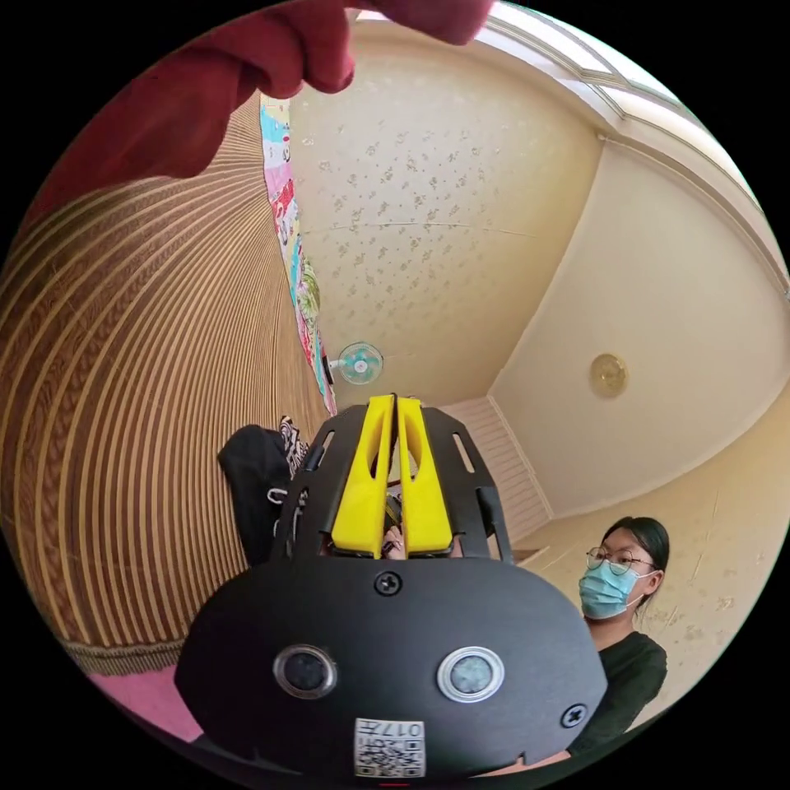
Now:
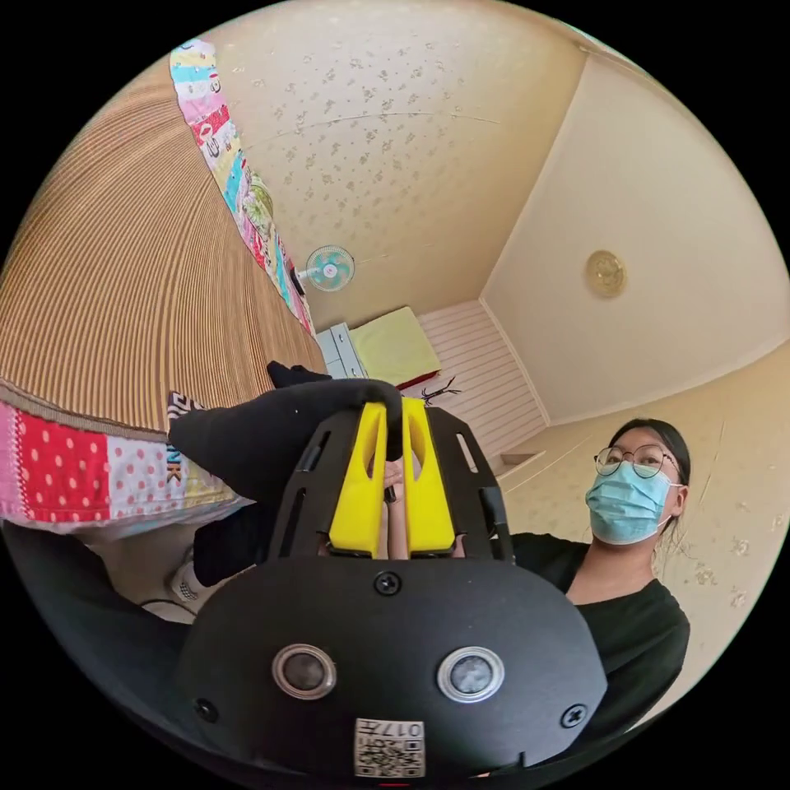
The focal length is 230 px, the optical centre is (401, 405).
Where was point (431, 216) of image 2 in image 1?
[454, 322]
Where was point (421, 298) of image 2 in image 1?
[436, 394]
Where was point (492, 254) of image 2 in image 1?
[503, 356]
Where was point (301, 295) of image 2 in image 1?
[330, 385]
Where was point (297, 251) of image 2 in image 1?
[331, 341]
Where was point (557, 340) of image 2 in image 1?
[561, 437]
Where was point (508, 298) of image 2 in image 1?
[515, 396]
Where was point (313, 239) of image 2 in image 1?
[348, 333]
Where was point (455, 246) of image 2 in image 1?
[471, 349]
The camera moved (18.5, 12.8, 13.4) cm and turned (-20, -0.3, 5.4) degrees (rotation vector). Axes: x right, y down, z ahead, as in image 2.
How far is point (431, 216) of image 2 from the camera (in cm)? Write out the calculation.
In image 1: (454, 322)
Lens distortion: too large to triangulate
Depth by eye ≈ 189.7 cm
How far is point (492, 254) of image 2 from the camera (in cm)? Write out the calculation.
In image 1: (503, 356)
Lens distortion: too large to triangulate
Depth by eye ≈ 276.2 cm
